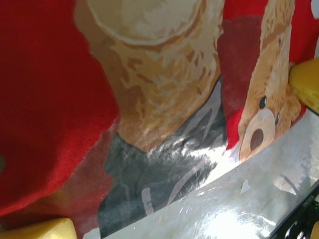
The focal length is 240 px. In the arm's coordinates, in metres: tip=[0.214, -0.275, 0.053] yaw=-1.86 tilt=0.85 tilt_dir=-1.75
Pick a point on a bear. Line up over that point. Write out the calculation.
Bear: at (267, 113)
Going straight down, the gripper lands at: (136, 197)
Offset right in the picture ≈ 0.111 m
Offset up in the picture ≈ 0.024 m
Picture right, in the arm's axes = (cos(yaw), sin(yaw)) = (cos(-1.86), sin(-1.86)) = (-0.285, -0.958)
Picture up, in the arm's axes = (-sin(yaw), cos(yaw)) = (0.958, -0.285)
Move = offset right × picture right + offset up × picture up = 0.111 × (-0.285, -0.958) + 0.024 × (0.958, -0.285) = (-0.009, -0.113) m
New position = tip + move = (0.214, -0.275) + (-0.009, -0.113) = (0.205, -0.388) m
Distance to move = √((-0.009)² + (-0.113)²) = 0.113 m
Already lined up (within 0.02 m)? 0.113 ≥ 0.02, so no
